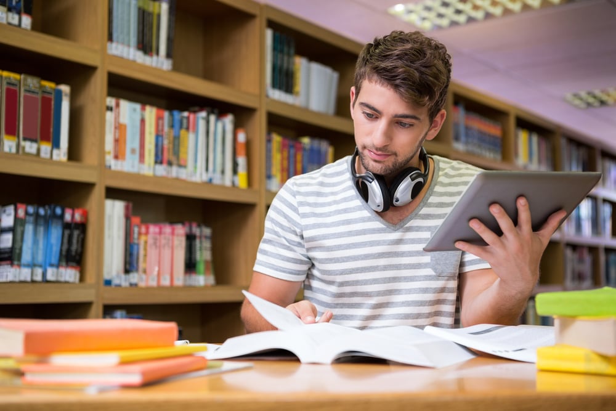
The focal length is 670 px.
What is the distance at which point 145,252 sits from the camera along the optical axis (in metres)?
2.32

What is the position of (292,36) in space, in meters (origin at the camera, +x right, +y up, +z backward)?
(-0.07, 0.76, -2.99)

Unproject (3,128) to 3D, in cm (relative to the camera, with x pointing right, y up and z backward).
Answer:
(-87, 22, -191)

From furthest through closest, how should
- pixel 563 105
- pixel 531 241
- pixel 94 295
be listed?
pixel 563 105 > pixel 94 295 > pixel 531 241

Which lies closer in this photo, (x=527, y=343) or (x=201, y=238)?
(x=527, y=343)

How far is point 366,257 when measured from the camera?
152 centimetres

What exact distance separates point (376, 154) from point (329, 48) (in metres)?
1.85

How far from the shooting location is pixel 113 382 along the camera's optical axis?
0.60 m

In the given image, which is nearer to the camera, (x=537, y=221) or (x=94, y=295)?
(x=537, y=221)

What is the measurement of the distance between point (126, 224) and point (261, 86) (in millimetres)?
819

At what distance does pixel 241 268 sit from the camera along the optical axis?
2688 mm

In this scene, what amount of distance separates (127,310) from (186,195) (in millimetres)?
487

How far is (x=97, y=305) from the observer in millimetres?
2076

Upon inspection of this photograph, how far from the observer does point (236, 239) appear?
8.95ft

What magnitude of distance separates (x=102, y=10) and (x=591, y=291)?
1.79m

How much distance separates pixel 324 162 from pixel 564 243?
9.07ft

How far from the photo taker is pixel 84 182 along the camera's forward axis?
212cm

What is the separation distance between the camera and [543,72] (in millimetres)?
4656

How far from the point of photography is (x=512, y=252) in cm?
107

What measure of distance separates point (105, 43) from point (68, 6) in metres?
0.21

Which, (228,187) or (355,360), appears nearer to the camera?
(355,360)

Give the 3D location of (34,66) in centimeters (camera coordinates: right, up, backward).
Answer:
(-90, 45, -219)

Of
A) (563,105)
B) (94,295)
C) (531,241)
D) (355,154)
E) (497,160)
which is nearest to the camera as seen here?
(531,241)
